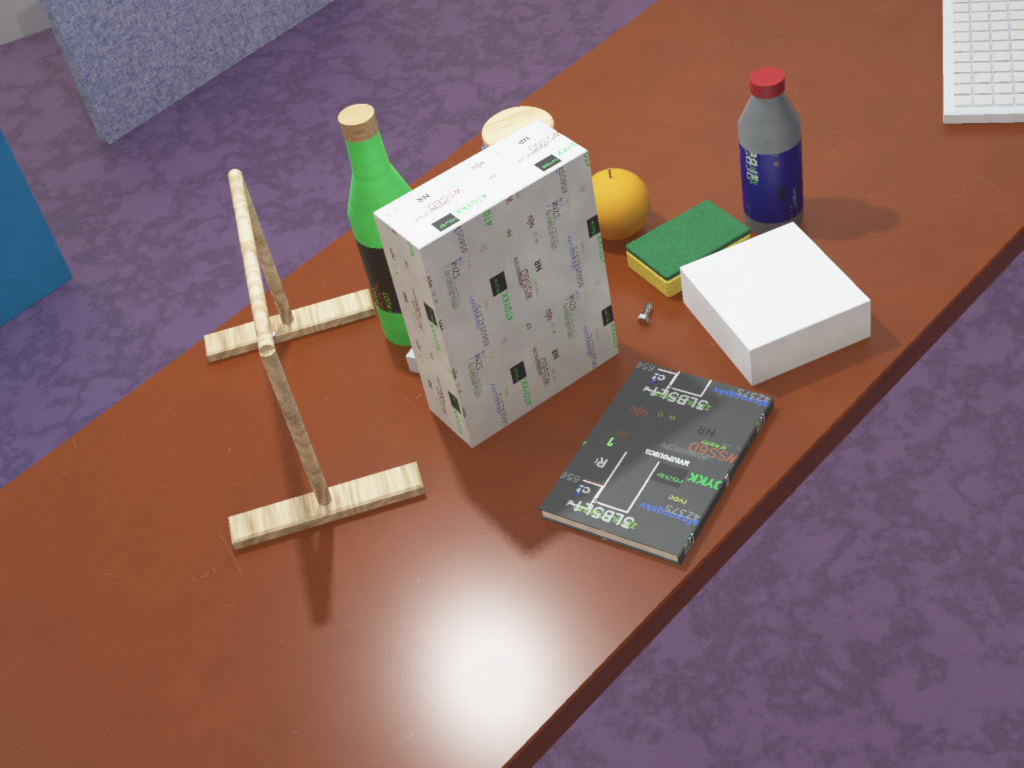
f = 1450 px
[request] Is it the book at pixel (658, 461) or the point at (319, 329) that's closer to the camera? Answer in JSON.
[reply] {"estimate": "book at pixel (658, 461)"}
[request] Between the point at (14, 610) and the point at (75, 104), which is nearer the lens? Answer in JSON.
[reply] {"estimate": "point at (14, 610)"}
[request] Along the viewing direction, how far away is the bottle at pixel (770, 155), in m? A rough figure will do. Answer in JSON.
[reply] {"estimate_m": 1.28}
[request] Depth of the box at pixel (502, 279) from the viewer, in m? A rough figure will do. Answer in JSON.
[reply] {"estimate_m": 1.13}
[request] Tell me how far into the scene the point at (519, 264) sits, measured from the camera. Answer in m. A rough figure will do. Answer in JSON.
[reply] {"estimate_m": 1.13}
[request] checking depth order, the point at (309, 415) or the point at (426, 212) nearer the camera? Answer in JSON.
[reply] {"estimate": "point at (426, 212)"}
